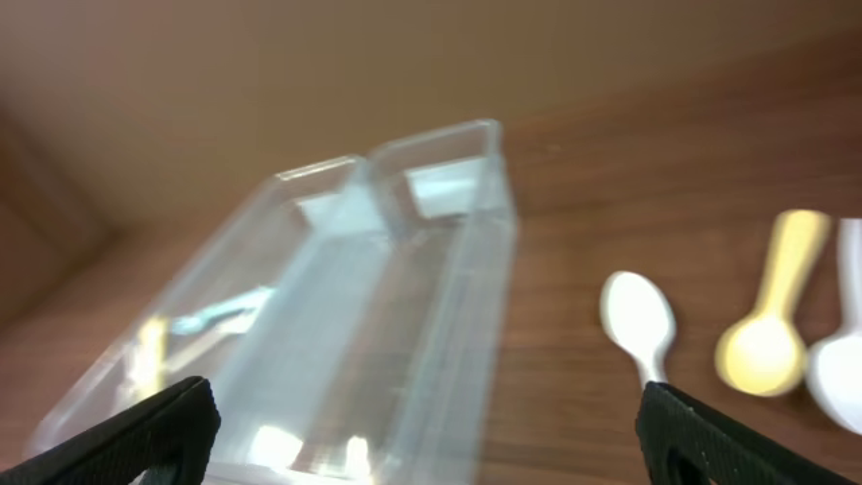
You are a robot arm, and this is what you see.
### Is the yellow spoon seen at <761, 359> right or left of the gripper's fingertips from this viewpoint?
right

### Hey, how would you shift the white spoon seen at <639, 325> so it ends up where the yellow spoon seen at <761, 359> is? Use the camera's left/right, up/down and forward/back. Give it in mm. Positive means right and up and forward.
42, -9, -47

